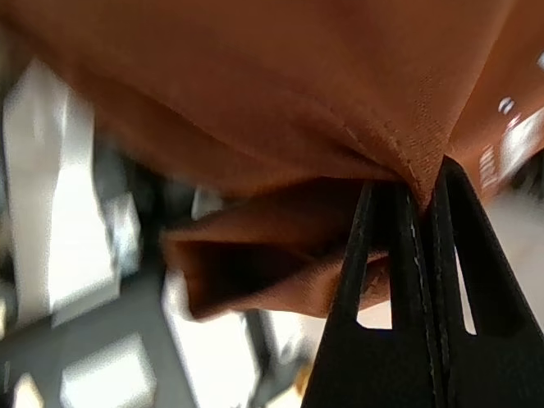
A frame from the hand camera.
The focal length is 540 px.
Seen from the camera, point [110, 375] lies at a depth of 16.4 inches.
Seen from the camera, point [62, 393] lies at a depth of 15.9 inches.
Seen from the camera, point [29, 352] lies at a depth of 15.4 inches.
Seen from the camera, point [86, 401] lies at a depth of 16.3 inches.
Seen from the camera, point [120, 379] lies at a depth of 16.6 inches.
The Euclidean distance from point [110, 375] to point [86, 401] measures 0.9 inches.
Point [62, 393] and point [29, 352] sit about 1.5 inches from each other.
